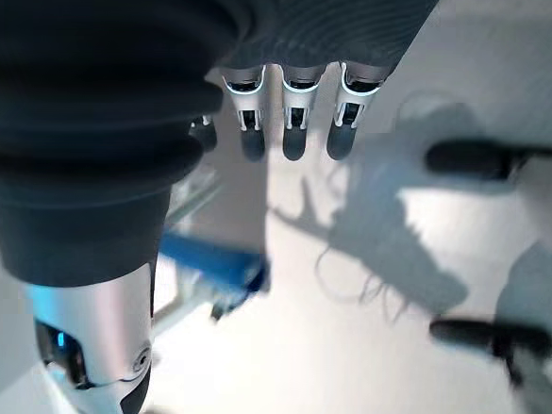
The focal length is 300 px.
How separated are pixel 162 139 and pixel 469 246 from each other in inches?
24.99

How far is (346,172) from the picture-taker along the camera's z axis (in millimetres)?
596

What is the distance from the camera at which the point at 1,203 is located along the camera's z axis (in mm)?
54

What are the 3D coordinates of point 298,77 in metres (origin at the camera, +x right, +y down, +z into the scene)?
(0.011, -0.064, 0.152)

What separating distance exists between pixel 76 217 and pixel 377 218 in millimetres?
595

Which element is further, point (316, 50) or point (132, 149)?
point (316, 50)

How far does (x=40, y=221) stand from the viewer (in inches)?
2.26

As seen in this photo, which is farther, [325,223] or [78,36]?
[325,223]

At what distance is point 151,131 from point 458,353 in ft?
2.501

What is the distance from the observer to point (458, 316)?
0.603 m

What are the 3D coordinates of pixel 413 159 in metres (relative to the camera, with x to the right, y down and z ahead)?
(0.247, -0.084, 0.558)

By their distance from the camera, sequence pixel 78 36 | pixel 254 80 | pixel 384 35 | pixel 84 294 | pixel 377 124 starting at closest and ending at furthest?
pixel 78 36
pixel 84 294
pixel 384 35
pixel 254 80
pixel 377 124

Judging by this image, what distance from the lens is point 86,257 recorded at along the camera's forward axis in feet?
0.212

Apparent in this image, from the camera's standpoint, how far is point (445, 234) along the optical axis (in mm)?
573

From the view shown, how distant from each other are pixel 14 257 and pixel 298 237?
0.615 metres

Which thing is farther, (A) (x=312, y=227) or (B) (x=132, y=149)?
(A) (x=312, y=227)

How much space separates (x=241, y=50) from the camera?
90 mm

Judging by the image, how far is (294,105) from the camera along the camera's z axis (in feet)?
0.556

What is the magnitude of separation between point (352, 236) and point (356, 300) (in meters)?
0.154

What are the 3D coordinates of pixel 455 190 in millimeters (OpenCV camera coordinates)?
(317, -27, 551)

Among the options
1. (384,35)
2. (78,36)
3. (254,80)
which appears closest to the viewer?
(78,36)

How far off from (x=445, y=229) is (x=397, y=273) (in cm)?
12.4

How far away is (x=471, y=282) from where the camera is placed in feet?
1.904
